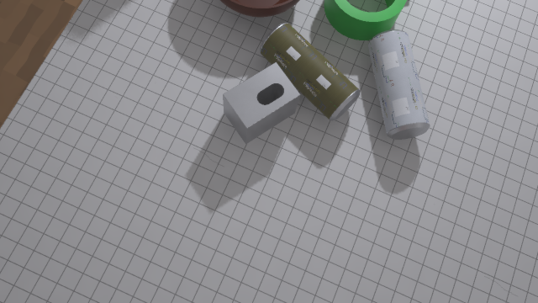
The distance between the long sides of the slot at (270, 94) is 1.9 centimetres.
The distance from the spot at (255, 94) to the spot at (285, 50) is 7.5 centimetres.
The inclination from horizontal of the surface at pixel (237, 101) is 0 degrees.
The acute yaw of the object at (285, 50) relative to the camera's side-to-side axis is 46 degrees.
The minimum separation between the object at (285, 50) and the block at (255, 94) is 0.9 centimetres.
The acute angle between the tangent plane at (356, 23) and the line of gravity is 1 degree.
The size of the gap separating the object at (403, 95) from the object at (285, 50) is 2.6 centimetres.
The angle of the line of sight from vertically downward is 17 degrees.
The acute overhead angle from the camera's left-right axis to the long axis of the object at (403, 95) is 82 degrees.
